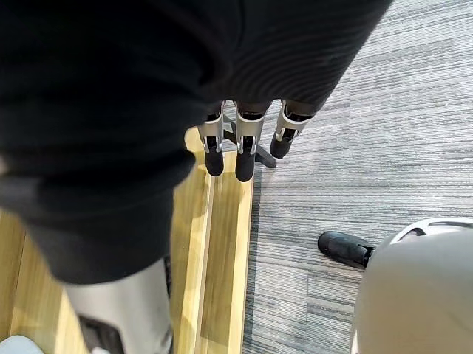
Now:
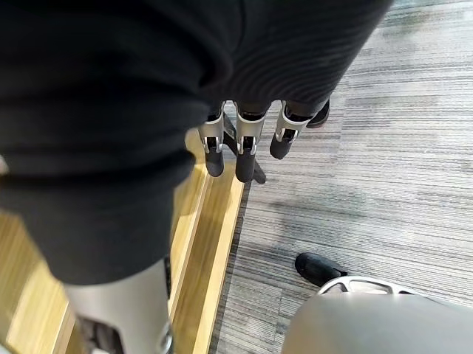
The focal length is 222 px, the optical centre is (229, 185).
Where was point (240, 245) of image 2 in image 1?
[260, 232]
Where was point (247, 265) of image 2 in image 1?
[269, 251]
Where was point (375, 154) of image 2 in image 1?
[391, 116]
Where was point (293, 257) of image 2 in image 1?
[315, 237]
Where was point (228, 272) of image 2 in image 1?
[251, 260]
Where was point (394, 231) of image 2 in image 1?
[420, 197]
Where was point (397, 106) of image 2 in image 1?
[409, 59]
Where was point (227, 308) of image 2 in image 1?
[256, 294]
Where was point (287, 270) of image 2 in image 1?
[310, 251]
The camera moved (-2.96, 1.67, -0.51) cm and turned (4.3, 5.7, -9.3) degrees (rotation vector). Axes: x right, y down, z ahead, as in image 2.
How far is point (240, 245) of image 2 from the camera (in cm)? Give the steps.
In image 1: (260, 232)
Lens distortion: small
Without the rotation = (260, 232) rotated by (-4.3, -5.7, 9.3) degrees = (229, 252)
Disparity in x = 229 - 240 = -11 px
Pixels from centre = 229 - 229 = 0 px
Depth = (focal length * move right - pixels from centre * move ahead) / disparity = (222 * (-2.96) - 0 * (-0.51)) / (-11) = (-657.12 - 0) / (-11) = -657.12 / (-11) = 59.7 cm
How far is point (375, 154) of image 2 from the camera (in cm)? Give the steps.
In image 1: (391, 116)
Lens distortion: small
Without the rotation = (391, 116) rotated by (-4.3, -5.7, 9.3) degrees = (364, 161)
Disparity in x = 364 - 375 = -11 px
Pixels from centre = 364 - 229 = 135 px
Depth = (focal length * move right - pixels from centre * move ahead) / disparity = (222 * (-2.96) - 135 * (-0.51)) / (-11) = (-657.12 - (-68.85)) / (-11) = -588.27 / (-11) = 53.5 cm
